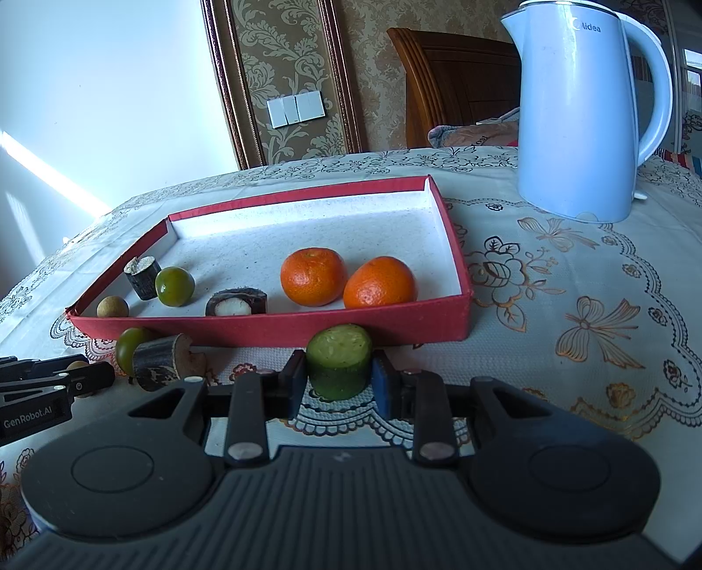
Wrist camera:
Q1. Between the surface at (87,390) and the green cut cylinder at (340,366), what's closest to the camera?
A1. The green cut cylinder at (340,366).

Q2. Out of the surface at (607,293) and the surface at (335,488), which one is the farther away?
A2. The surface at (607,293).

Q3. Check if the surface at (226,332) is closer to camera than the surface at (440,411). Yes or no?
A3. No.

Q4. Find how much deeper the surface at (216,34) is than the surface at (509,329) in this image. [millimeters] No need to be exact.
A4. Approximately 510 mm.

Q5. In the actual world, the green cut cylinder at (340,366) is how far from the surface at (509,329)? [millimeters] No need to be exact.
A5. Approximately 108 mm.

